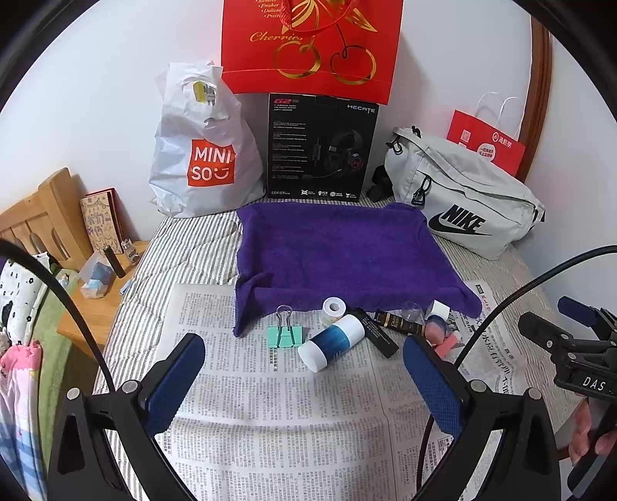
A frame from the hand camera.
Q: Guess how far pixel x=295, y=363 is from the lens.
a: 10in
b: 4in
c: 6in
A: a
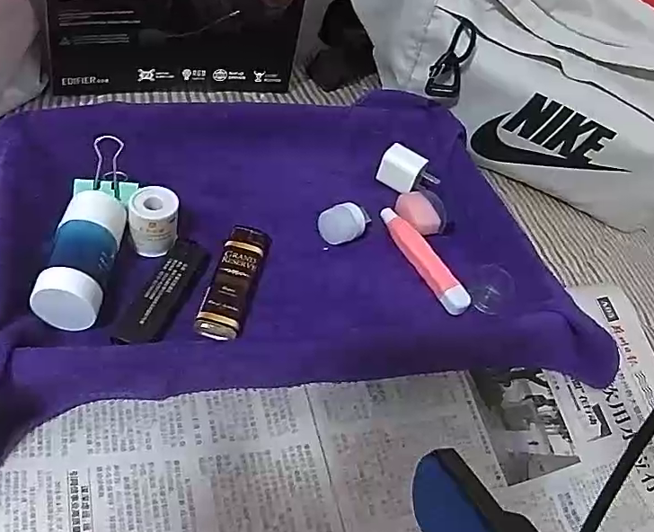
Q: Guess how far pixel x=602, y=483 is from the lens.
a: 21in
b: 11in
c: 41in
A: b
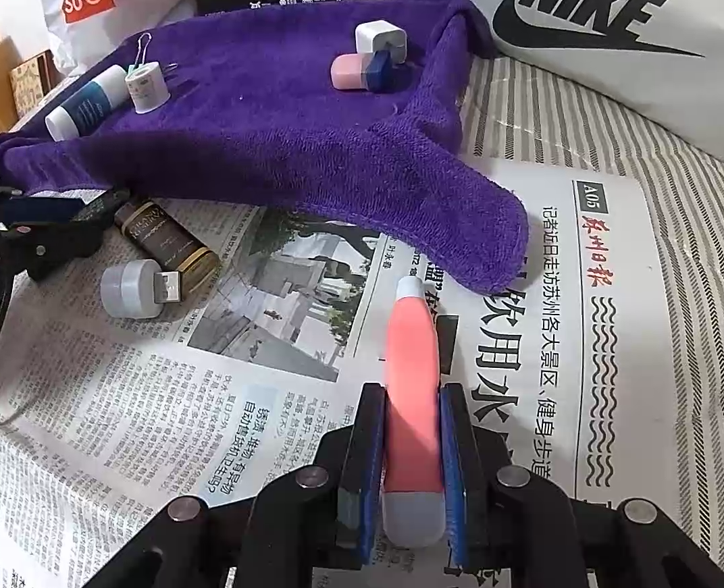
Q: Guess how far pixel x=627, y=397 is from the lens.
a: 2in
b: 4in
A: b
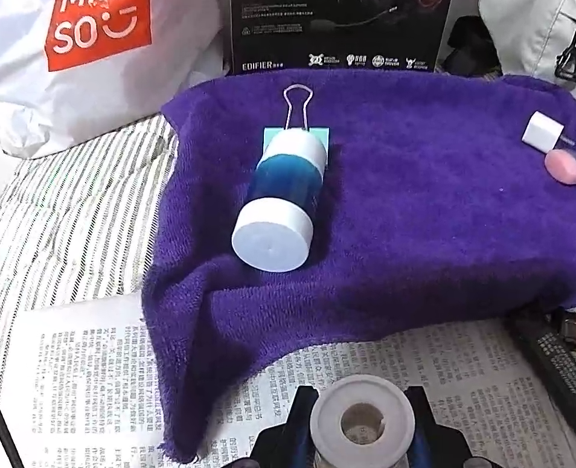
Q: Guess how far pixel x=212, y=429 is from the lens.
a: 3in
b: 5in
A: b
